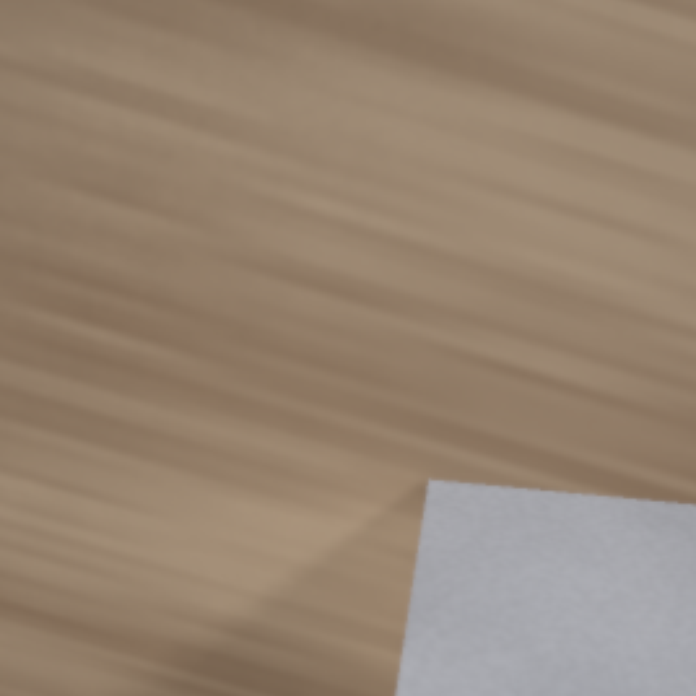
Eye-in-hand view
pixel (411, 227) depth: 11.2cm.
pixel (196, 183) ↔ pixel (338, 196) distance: 1.2cm.
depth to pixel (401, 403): 11.8cm.
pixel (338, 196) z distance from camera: 11.2cm.
